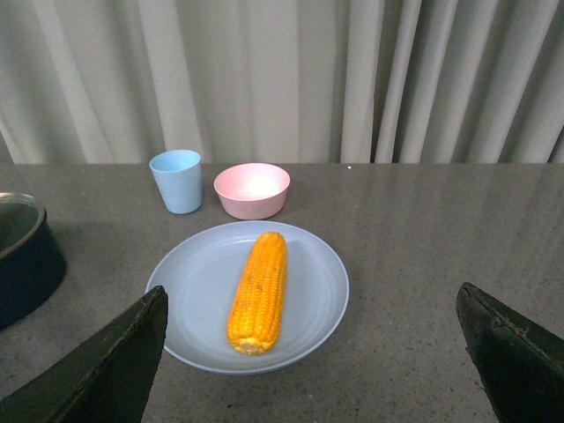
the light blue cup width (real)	6.7 centimetres
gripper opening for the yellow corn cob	4.9 centimetres
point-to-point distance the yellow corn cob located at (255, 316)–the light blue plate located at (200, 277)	12.9 centimetres
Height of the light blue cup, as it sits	8.1 centimetres
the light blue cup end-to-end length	10.7 centimetres
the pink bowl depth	60.8 centimetres
